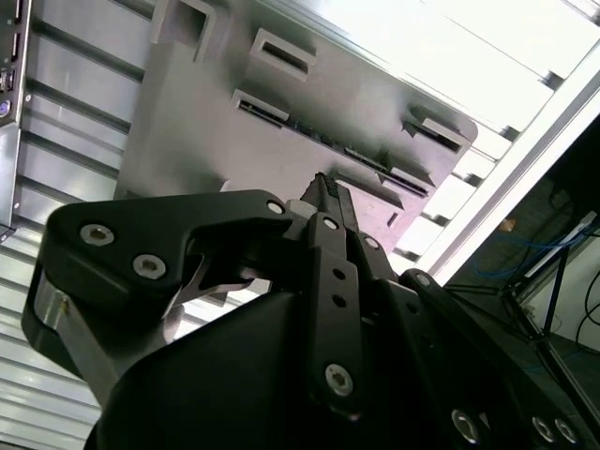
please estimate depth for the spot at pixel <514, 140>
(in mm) Close to 261mm.
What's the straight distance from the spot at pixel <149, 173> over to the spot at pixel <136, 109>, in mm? I get 48mm.
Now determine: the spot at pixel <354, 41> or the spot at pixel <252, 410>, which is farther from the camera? The more distant is the spot at pixel <354, 41>.
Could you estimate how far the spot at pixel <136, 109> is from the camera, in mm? Approximately 252mm.
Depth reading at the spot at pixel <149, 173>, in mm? About 276mm.
